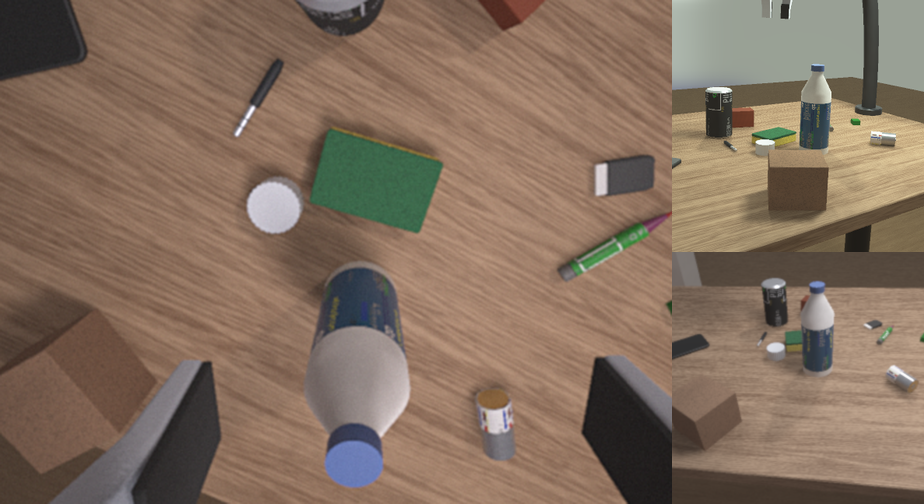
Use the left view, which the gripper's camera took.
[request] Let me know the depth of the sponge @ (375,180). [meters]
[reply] From the viewpoint of this photo, the sponge @ (375,180) is 0.36 meters away.
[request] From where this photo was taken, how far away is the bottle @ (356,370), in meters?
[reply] Along the camera's viewing axis, the bottle @ (356,370) is 0.27 meters out.
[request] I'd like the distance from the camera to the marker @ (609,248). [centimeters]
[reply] The marker @ (609,248) has a depth from the camera of 38 centimeters.
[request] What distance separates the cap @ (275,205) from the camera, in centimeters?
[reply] In camera coordinates, the cap @ (275,205) has a depth of 38 centimeters.
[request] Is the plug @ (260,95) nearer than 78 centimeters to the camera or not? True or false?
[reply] true
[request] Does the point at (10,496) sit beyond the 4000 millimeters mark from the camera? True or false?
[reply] false
